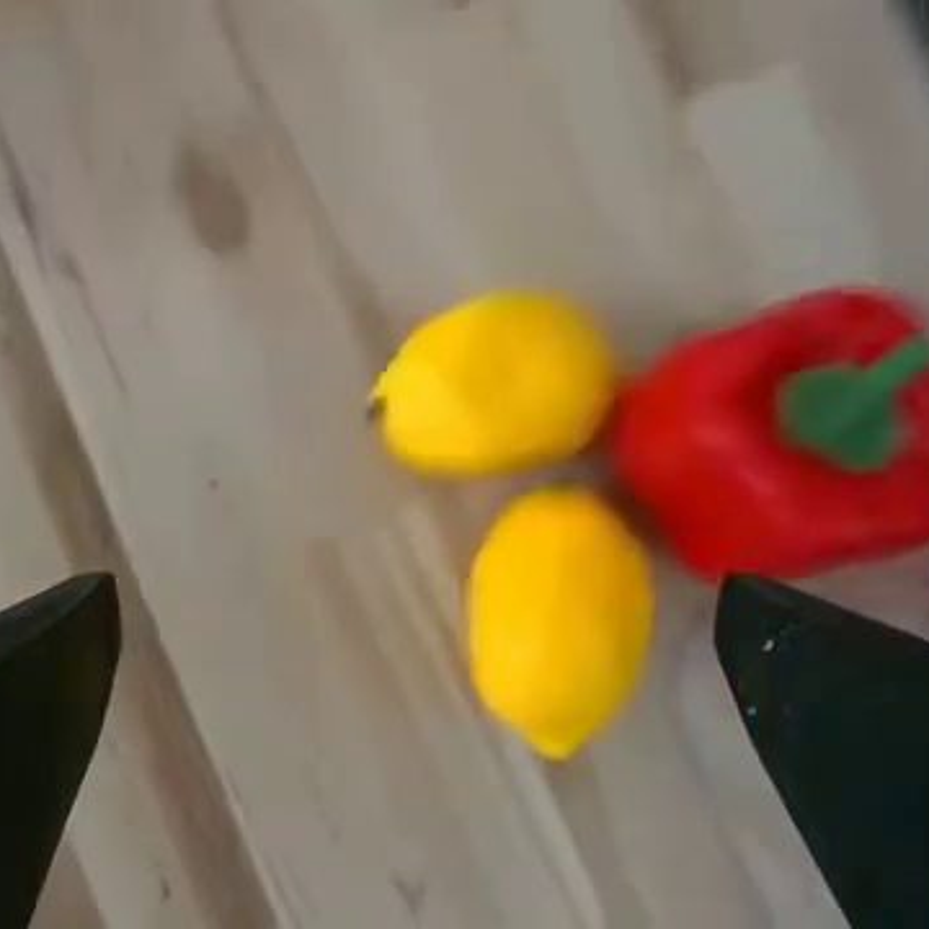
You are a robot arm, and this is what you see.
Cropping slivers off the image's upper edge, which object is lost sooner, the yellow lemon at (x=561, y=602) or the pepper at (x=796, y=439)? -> The pepper
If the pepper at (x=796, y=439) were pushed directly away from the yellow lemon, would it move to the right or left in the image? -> Right
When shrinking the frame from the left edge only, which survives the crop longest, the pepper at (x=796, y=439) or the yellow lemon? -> The pepper
